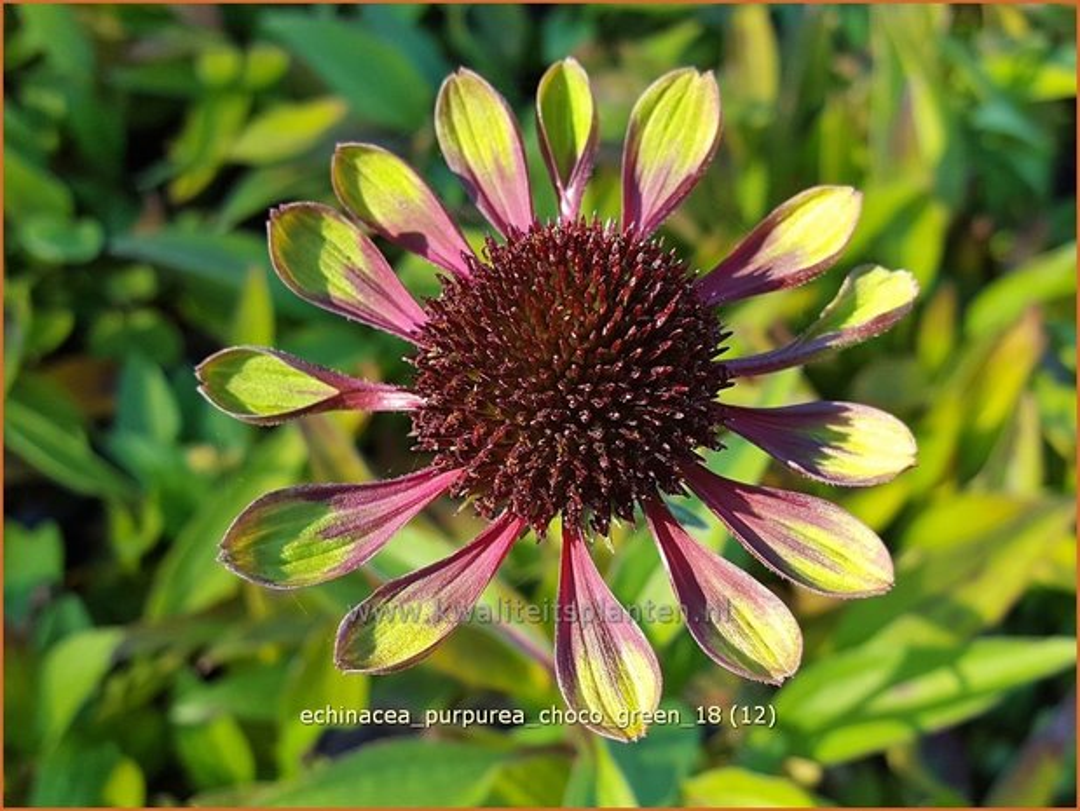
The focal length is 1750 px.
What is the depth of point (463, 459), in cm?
18.4
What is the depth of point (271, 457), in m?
0.27
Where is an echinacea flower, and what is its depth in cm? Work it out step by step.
Position in the image: (571, 389)
Opposite edges: (273, 258), (890, 562)
Apparent size = sqrt((890 - 273)**2 + (562 - 258)**2) = 688 px
Actual size ~ 7.3 cm
Distance from the camera = focal length * actual size / apparent size = 1750 * 7.3 / 688 = 18.6 cm
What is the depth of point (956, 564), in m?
0.24
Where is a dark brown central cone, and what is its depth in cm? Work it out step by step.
Position in the image: (567, 375)
Opposite edges: (435, 463), (693, 295)
Apparent size = sqrt((693 - 435)**2 + (463 - 295)**2) = 308 px
Actual size ~ 3.2 cm
Distance from the camera = focal length * actual size / apparent size = 1750 * 3.2 / 308 = 18.2 cm
